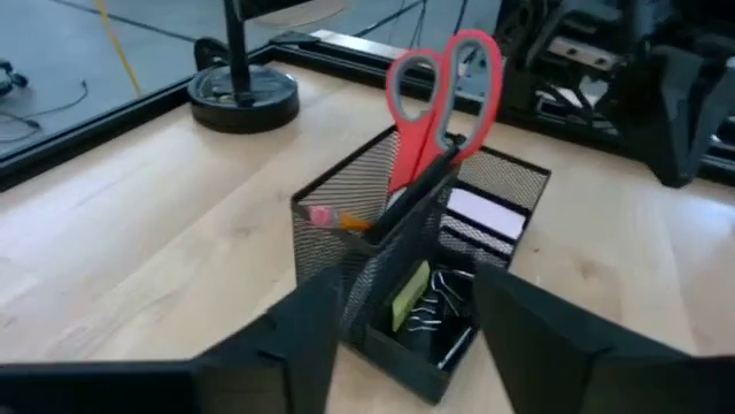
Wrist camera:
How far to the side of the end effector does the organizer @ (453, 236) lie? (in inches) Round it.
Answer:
2 in right
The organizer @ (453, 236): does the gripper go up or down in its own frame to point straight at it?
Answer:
down
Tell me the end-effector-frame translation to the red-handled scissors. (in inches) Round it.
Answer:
1 in right, 1 in up, 5 in forward
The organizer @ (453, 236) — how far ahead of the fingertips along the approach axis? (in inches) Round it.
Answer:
7 in
